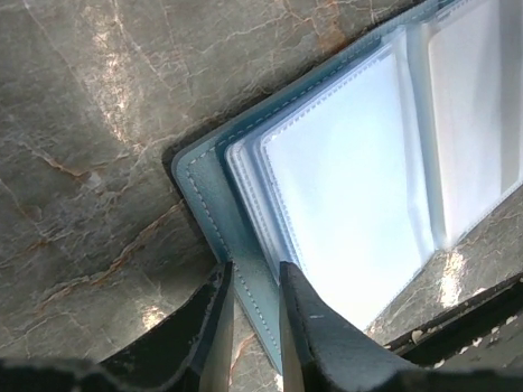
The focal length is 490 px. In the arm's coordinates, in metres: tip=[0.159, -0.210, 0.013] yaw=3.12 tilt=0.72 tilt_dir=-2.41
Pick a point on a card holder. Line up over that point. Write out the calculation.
Card holder: pixel (250, 238)
Going straight down, the gripper lands at: (249, 270)
Error right in the image ≈ 0.001 m
Error up in the image ≈ 0.011 m
Image right, in the arm's axes = (cos(yaw), sin(yaw)) = (cos(3.12), sin(3.12)) = (-1.000, 0.022)
Image up, in the arm's axes = (-sin(yaw), cos(yaw)) = (-0.022, -1.000)
Move = error right × image right + error up × image up = 0.001 × (-1.000, 0.022) + 0.011 × (-0.022, -1.000) = (-0.001, -0.011) m
New position = tip + move = (0.159, -0.210) + (-0.001, -0.011) = (0.158, -0.221) m
Length of the move = √((-0.001)² + (-0.011)²) = 0.011 m
Lined up before moving (within 0.02 m)? 0.011 < 0.02, so yes
